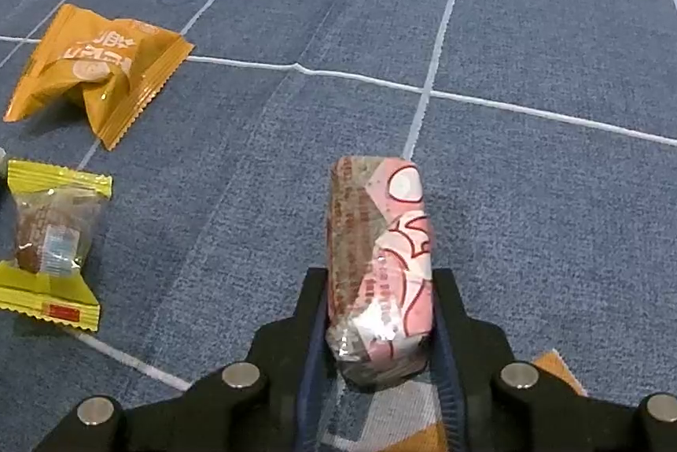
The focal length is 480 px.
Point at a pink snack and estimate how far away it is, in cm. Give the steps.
Location: (378, 223)
Endpoints: (328, 271), (430, 272)
Apparent size = √((430 - 328)² + (272 - 271)²) = 102 px
Physical size ≈ 2.2 cm
Distance from the camera = focal length × physical size / apparent size = 480 × 2.2 / 102 = 10.4 cm
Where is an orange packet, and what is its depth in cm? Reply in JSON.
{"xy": [112, 63], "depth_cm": 17.0}
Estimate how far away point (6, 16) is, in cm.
26.2
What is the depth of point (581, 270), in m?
0.130
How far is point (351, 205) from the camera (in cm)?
11.2
